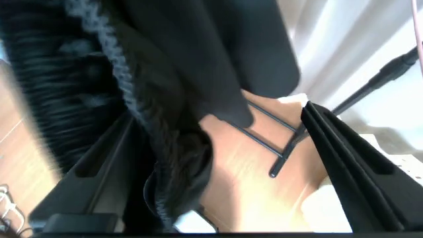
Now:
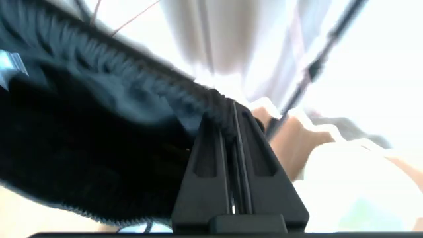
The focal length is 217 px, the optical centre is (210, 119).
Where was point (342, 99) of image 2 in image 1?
[404, 110]
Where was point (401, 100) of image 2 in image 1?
out of view
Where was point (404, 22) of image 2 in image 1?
out of view
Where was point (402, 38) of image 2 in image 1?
out of view
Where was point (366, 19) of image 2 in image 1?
out of view
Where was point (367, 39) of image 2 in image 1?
out of view
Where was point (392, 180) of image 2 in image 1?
out of view
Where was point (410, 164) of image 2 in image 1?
out of view
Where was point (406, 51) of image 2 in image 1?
out of view
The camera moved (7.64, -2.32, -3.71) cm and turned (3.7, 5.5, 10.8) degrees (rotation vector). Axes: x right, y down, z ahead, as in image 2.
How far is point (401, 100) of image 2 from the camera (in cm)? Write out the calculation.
Same point in image 1: out of view, so can't triangulate
Estimated depth ~ 77.6 cm
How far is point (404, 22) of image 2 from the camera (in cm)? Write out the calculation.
Same point in image 1: out of view, so can't triangulate
Estimated depth ~ 54.5 cm
